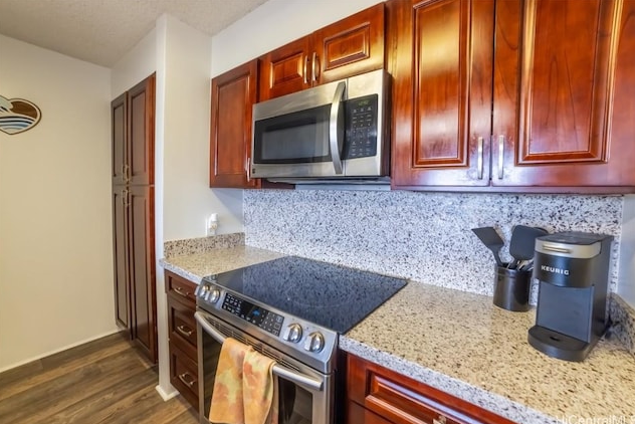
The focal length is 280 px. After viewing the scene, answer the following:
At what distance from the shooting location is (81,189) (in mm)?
2392

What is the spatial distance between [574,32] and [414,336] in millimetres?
953

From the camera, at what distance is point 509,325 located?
94 cm

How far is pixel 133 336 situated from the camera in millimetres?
2286

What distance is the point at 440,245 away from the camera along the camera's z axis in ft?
4.21

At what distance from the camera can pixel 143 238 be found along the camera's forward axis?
1.99 m

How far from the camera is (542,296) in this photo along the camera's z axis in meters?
0.85

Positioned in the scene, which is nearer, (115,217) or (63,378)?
(63,378)

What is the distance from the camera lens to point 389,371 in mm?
810

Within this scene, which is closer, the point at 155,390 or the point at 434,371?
the point at 434,371

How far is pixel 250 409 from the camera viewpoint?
102 cm

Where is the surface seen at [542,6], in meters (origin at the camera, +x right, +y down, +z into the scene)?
(0.64, -0.58, 0.80)

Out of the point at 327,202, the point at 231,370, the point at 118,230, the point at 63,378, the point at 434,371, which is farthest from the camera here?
the point at 118,230

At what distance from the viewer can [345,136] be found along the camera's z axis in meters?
1.15

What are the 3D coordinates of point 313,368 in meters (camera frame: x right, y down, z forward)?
(-0.01, 0.50, 0.90)

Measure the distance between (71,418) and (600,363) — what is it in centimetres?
253

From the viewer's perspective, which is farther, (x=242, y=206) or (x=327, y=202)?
(x=242, y=206)

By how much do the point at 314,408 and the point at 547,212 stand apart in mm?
1081

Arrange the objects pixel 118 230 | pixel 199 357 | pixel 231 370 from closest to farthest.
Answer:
1. pixel 231 370
2. pixel 199 357
3. pixel 118 230

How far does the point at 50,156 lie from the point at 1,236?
67cm

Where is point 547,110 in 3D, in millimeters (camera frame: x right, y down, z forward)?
(651, -289, 798)

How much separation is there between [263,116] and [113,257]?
216 centimetres

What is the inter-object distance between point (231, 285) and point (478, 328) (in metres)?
0.98
